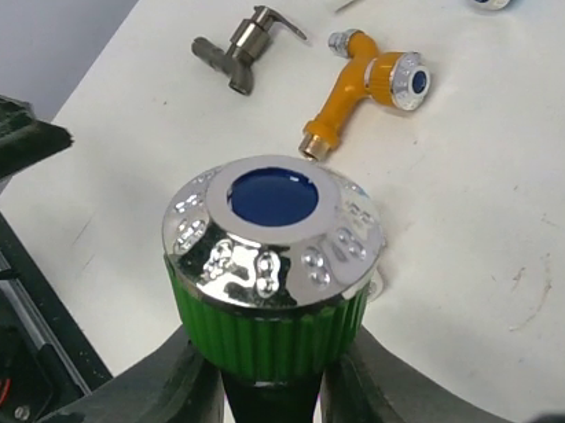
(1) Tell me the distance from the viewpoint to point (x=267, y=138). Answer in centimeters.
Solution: Looks like 46 centimeters.
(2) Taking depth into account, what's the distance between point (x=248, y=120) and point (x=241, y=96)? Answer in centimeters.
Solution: It comes to 3 centimeters.
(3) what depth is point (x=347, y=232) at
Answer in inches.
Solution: Roughly 4 inches from the viewpoint.
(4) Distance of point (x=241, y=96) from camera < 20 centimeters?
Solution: nope
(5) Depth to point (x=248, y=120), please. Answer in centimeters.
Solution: Roughly 48 centimeters.
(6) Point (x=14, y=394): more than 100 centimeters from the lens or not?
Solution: nope
